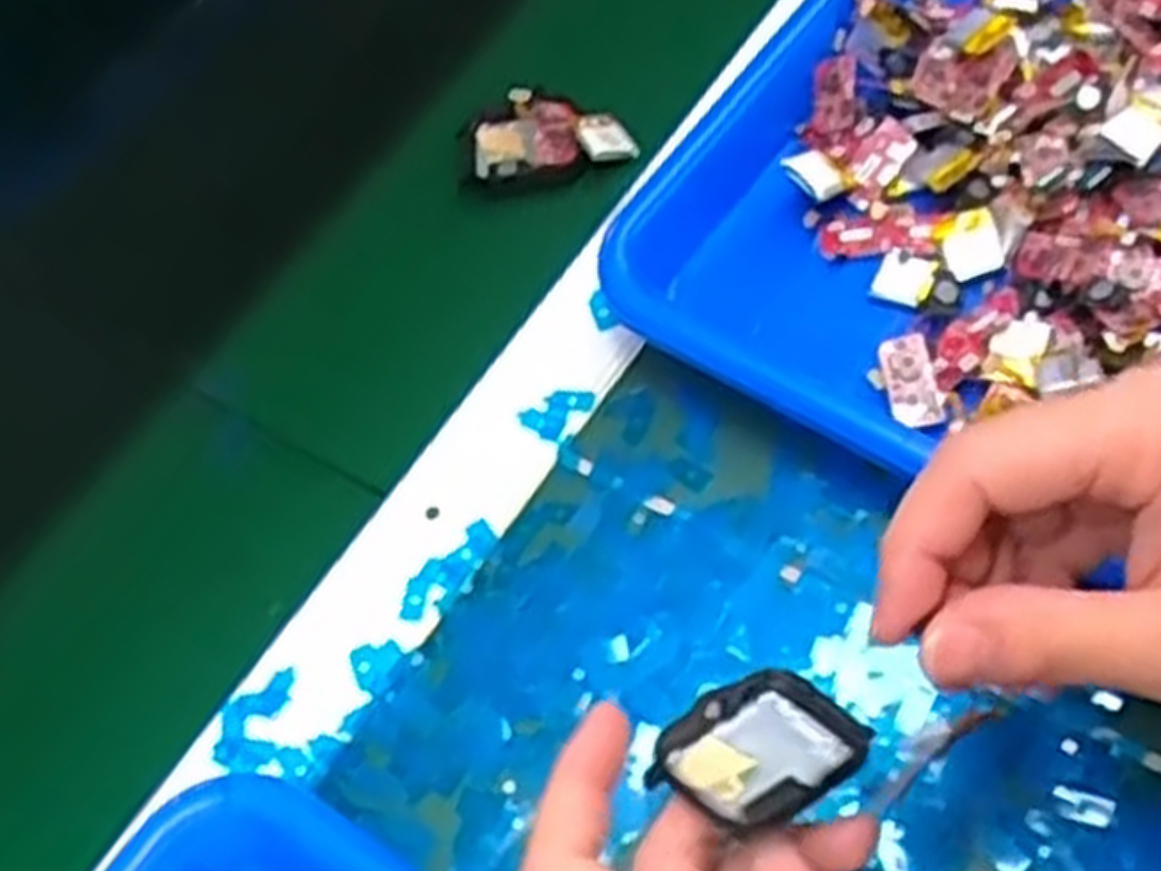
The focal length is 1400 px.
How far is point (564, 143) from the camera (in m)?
0.508
